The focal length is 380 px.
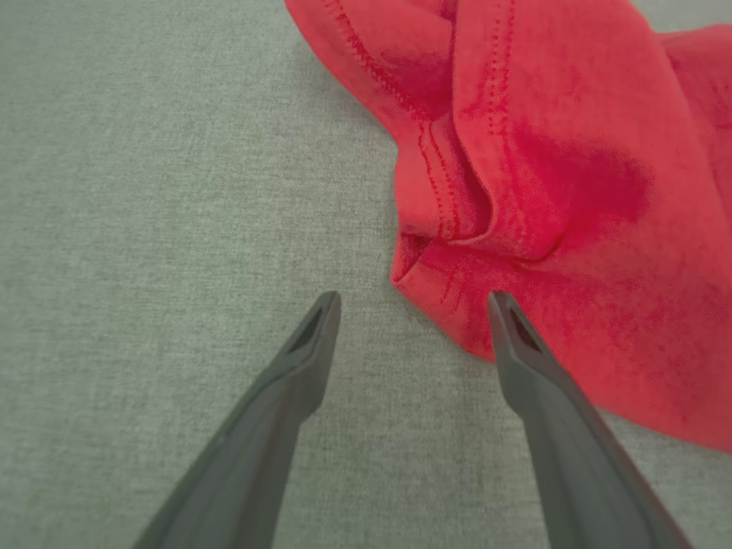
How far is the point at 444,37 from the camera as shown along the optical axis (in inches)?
4.18

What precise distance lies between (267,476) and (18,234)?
0.14 m

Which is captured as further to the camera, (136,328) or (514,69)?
(136,328)

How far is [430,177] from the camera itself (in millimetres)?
108

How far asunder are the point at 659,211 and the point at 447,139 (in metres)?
0.06

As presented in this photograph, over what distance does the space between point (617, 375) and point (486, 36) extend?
3.99 inches

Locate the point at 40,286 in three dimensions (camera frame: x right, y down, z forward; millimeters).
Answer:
(-106, 4, 131)

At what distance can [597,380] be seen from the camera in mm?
98

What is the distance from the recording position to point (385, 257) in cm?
12.3

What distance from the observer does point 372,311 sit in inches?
4.61

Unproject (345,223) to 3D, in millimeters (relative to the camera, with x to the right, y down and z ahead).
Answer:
(-7, -17, 130)

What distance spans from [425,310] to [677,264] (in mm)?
66

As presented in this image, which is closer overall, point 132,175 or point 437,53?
point 437,53

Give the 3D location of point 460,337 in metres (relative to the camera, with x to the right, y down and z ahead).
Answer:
(0.028, 0.019, 0.109)

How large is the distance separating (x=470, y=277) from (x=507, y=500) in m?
0.06

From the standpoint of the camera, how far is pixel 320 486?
103 mm

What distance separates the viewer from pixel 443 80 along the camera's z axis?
0.370 feet

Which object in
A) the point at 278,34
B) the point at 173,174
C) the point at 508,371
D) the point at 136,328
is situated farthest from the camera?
the point at 278,34

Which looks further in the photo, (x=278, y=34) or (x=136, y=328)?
(x=278, y=34)

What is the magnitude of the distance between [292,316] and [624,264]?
0.10 meters

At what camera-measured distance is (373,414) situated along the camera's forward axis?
4.22 inches

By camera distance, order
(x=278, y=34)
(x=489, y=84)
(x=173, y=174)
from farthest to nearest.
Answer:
(x=278, y=34), (x=173, y=174), (x=489, y=84)

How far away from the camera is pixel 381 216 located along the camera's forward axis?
0.13 m
